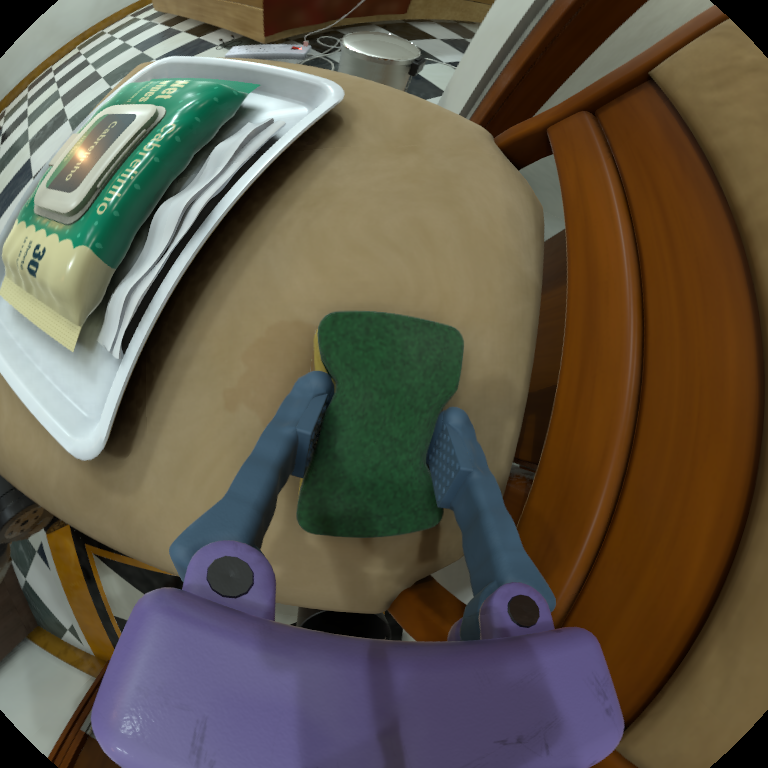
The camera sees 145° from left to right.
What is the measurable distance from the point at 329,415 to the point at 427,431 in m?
0.042

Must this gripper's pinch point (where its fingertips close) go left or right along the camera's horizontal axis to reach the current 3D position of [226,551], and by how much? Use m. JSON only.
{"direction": "left", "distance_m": 0.030}

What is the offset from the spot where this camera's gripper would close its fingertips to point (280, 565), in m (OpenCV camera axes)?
(-0.055, 0.083, 0.003)

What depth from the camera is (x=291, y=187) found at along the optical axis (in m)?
0.147

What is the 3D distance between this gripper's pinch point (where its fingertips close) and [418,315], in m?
0.062

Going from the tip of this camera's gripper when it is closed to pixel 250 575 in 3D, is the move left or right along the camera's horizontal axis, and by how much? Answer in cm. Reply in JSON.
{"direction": "left", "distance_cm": 2.4}

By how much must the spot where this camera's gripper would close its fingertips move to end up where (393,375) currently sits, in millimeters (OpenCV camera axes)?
(5, -19, -12)

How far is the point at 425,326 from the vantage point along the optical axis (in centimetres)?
12.7

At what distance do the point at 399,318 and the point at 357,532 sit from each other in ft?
0.299

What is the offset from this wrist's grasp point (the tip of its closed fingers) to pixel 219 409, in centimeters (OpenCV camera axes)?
(-8.1, -0.3, 0.1)

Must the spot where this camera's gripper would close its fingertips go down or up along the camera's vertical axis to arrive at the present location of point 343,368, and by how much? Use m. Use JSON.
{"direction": "up", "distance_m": 0.022}

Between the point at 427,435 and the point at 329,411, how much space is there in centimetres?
4.2

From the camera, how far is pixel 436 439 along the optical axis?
0.130m

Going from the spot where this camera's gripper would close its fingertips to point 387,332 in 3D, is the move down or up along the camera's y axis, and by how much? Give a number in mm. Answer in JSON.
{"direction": "up", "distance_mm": 37}

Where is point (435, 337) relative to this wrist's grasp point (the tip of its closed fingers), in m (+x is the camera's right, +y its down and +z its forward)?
(0.023, -0.036, -0.007)

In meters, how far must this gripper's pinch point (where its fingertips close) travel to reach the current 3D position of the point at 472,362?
0.067

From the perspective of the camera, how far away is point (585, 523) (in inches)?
3.78

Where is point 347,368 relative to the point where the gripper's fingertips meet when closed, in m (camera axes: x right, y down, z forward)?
(-0.013, -0.022, -0.017)

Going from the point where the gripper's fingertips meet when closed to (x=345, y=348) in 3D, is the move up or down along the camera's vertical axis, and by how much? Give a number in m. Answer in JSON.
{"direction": "up", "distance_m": 0.030}

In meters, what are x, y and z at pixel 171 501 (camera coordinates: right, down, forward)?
(-0.114, 0.063, 0.126)
